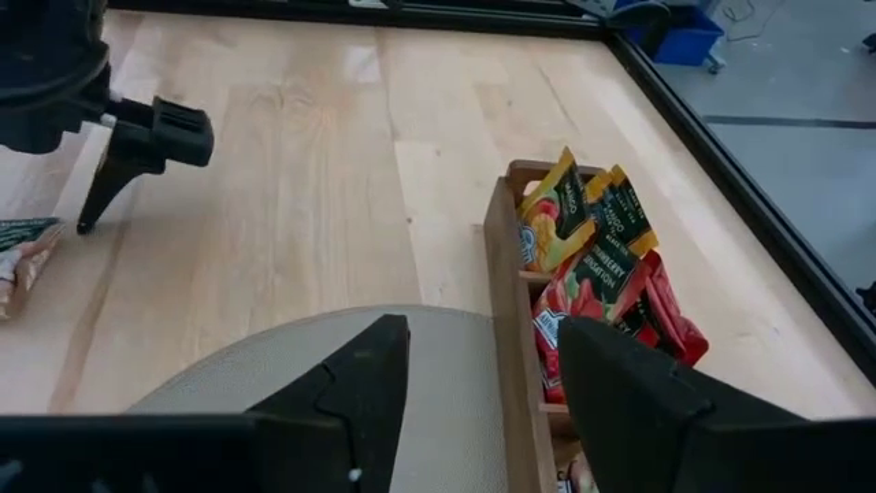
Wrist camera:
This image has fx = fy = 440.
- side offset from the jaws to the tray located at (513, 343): Right by 3.0 cm.
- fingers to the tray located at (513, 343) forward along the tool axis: 11.4 cm.
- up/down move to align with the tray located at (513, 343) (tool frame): Down by 7.9 cm.
